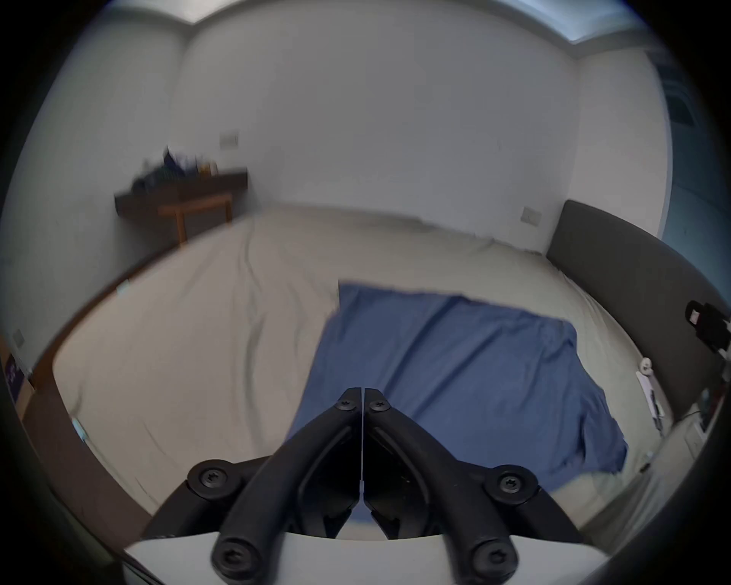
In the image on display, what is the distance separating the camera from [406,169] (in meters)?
1.15

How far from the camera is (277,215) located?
3.251ft

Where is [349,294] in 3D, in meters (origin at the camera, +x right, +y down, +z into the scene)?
(-0.034, 0.002, 0.456)

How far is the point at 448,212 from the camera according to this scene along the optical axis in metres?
1.27

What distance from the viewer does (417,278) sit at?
588mm

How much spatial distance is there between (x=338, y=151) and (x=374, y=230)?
664 mm

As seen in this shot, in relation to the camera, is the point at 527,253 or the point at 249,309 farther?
the point at 527,253

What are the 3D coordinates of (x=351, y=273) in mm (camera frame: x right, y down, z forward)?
(-38, -52, 561)

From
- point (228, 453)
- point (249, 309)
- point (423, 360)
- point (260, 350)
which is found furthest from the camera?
point (249, 309)

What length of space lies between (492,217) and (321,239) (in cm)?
116.1

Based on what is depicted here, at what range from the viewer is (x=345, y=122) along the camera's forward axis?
1.02 metres

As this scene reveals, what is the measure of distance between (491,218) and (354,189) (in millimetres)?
923

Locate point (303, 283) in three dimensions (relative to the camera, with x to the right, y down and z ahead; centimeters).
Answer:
(-14.7, -2.4, 49.4)

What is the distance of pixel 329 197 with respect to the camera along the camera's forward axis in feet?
4.24

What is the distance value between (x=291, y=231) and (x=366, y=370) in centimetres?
66.4

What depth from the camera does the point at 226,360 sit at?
0.28 m

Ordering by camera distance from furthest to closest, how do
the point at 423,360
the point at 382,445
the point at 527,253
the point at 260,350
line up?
the point at 527,253 → the point at 423,360 → the point at 260,350 → the point at 382,445

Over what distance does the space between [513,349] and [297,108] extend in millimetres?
1583

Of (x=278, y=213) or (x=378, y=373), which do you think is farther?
(x=278, y=213)

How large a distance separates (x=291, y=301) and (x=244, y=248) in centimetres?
34.8

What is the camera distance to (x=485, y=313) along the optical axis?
0.48 meters

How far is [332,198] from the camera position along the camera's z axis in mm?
1293

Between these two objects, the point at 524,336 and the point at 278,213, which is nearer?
the point at 524,336
